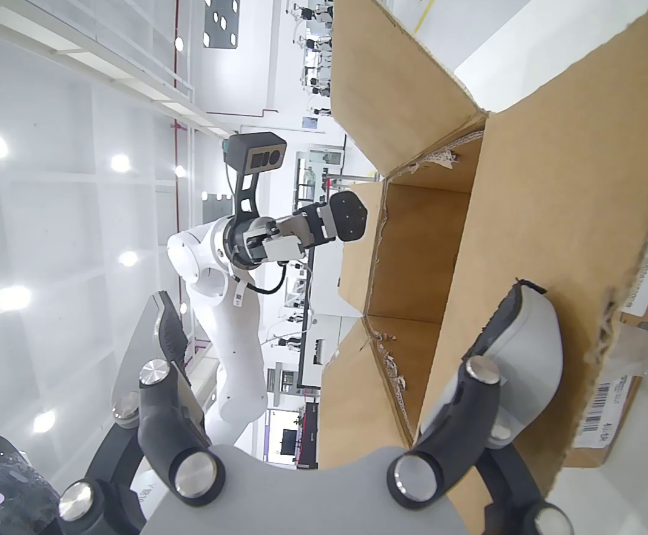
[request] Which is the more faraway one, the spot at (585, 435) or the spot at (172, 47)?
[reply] The spot at (172, 47).
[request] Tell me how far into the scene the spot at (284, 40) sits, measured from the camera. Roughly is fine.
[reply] About 4.8 m.
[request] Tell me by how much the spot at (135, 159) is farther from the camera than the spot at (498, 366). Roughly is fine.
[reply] About 4.3 m.
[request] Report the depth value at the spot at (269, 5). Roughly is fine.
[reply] About 4.6 m.
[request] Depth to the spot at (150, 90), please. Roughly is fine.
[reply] About 4.1 m.
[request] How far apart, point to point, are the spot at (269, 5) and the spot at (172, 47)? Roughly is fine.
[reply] About 1.8 m.
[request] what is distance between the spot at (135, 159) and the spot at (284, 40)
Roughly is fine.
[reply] About 3.2 m.
